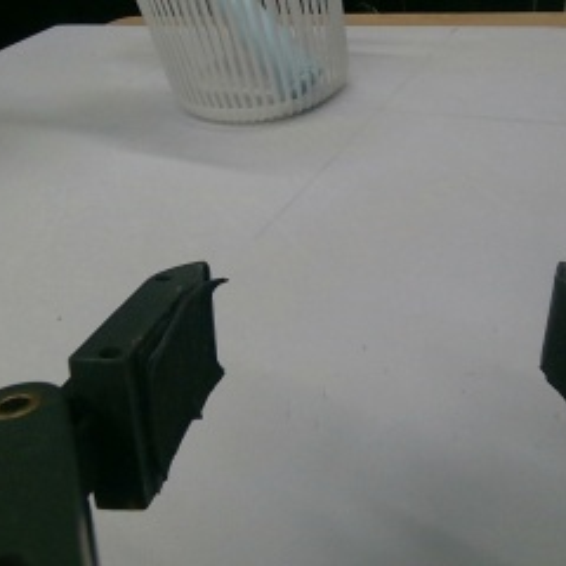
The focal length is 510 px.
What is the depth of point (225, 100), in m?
0.318
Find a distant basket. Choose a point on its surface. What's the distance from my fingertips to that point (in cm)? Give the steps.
Where the fingertips would meet: at (379, 312), depth ≈ 11.2 cm
Distant basket: at (246, 60), depth ≈ 29.6 cm
Ahead = object depth - fingertip depth = 29.6 - 11.2 = 18.4 cm
Right of the fingertips ≈ -6.2 cm
Down from the fingertips ≈ -13.5 cm
Straight-line distance = √(ahead² + right² + down²) = √(18.4² + (-6.2)² + (-13.5)²) = 23.6 cm
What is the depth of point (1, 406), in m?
0.067
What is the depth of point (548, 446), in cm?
14.4
